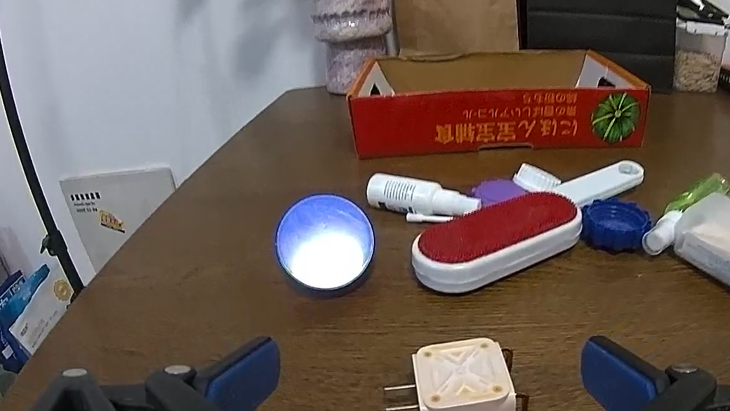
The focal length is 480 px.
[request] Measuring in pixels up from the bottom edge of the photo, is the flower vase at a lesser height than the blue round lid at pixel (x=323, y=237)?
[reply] no
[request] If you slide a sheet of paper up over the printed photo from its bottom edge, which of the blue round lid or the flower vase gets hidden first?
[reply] the blue round lid
